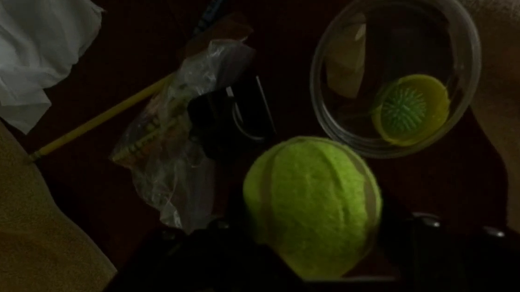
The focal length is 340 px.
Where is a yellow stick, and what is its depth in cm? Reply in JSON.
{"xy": [154, 87], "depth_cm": 29.3}
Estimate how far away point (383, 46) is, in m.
0.285
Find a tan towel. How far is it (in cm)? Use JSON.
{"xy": [29, 269], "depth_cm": 34.1}
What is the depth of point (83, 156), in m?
0.313
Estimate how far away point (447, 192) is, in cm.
33.7
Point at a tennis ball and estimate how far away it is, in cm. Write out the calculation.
Pixel: (311, 196)
Edge pixels: (257, 158), (370, 248)
Span in the image = √((370 − 257)² + (248 − 158)²) = 144 px
Physical span ≈ 5.8 cm
Distance = focal length × physical span ÷ span in the image = 340 × 5.8 ÷ 144 = 13.7 cm
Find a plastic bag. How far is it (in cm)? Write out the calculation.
Pixel: (167, 161)
Edge pixels: (155, 208), (195, 54)
Span in the image = √((195 − 155)² + (208 − 54)²) = 159 px
Physical span ≈ 12.5 cm
Distance = focal length × physical span ÷ span in the image = 340 × 12.5 ÷ 159 = 26.7 cm
